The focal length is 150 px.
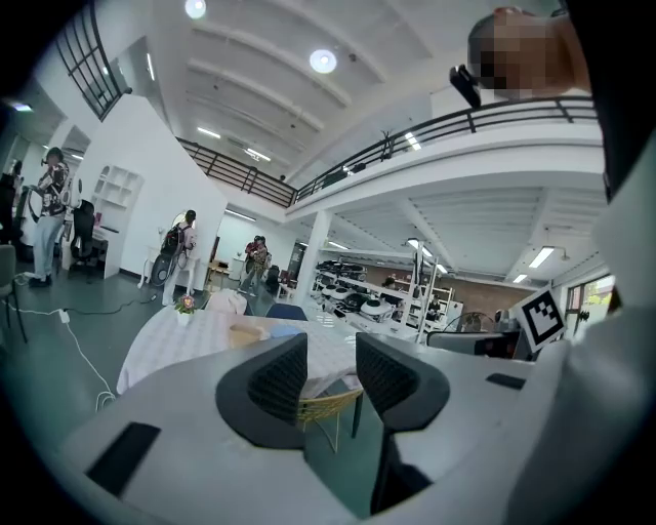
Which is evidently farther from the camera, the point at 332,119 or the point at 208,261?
the point at 332,119

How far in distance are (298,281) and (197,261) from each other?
213.3cm

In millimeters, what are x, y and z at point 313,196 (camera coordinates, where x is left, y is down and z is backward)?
(380, -1489, -3407)

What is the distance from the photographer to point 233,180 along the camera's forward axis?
13.374 ft

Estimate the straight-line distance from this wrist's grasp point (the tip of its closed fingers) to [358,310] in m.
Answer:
1.959

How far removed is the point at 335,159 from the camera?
19.268ft

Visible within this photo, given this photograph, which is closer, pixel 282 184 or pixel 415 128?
pixel 415 128

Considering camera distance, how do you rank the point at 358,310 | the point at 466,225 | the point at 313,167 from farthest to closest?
1. the point at 313,167
2. the point at 466,225
3. the point at 358,310

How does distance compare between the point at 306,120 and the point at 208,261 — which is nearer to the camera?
the point at 208,261

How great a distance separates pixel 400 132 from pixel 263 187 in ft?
13.818

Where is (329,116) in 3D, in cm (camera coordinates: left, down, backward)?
(0.3, -520.7, -437.3)

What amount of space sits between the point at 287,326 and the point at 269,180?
5.164 m

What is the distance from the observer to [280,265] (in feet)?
19.965

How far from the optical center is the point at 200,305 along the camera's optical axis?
2245 mm

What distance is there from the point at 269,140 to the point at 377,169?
21.557 feet

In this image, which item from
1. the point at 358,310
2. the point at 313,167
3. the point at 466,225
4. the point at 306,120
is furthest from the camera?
the point at 313,167

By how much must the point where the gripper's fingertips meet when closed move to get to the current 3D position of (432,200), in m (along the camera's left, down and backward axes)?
(-1.613, -1.010, -1.992)

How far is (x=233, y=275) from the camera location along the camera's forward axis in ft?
15.942

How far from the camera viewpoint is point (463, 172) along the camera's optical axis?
1.146 meters

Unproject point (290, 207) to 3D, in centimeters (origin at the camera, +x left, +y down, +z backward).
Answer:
(121.2, -165.3, -458.8)

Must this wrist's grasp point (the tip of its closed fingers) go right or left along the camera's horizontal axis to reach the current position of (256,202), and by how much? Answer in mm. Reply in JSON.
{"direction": "left", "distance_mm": 2292}

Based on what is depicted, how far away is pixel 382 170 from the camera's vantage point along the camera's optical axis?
189.9cm

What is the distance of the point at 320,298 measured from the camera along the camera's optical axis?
97.24 inches

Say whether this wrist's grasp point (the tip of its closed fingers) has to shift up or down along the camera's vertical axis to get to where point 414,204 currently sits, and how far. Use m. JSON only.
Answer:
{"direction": "up", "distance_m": 1.011}

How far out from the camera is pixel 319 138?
500.7 cm

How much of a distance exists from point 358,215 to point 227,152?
7427 mm

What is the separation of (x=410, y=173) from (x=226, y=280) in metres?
5.448
